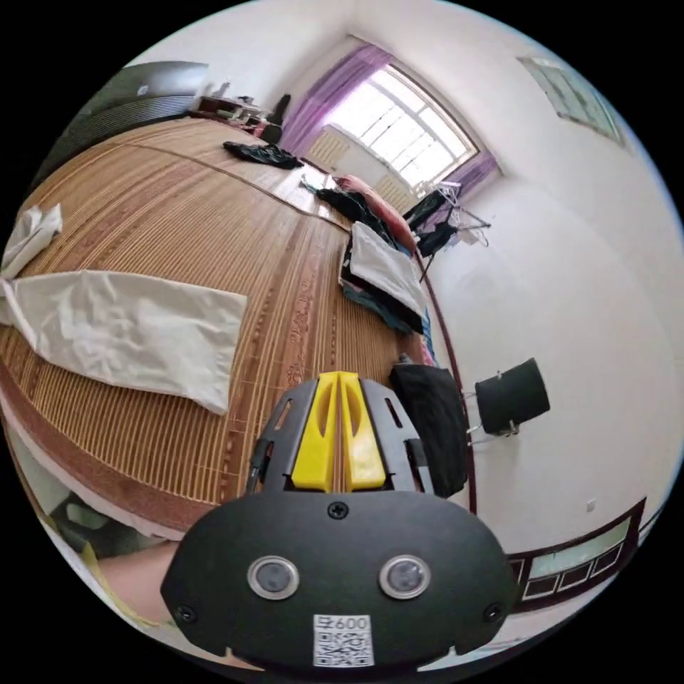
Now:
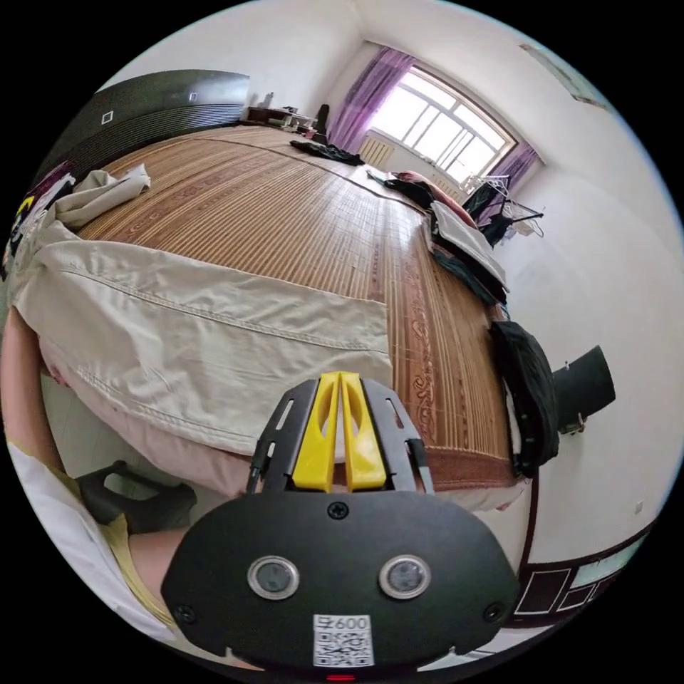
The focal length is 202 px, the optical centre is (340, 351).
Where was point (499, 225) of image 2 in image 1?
[444, 233]
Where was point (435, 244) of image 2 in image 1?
[343, 277]
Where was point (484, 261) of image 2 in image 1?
[401, 292]
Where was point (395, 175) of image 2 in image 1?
[335, 180]
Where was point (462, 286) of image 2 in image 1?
[371, 320]
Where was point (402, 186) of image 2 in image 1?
[334, 197]
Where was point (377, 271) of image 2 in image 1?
[259, 328]
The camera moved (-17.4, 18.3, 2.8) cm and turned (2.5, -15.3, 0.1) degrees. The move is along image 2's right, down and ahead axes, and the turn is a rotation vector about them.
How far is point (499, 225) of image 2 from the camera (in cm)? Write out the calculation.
In image 1: (444, 233)
Lens distortion: too large to triangulate
Estimated depth ~ 212.3 cm
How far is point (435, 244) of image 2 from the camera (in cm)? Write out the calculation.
In image 1: (343, 277)
Lens distortion: too large to triangulate
Estimated depth ~ 70.2 cm
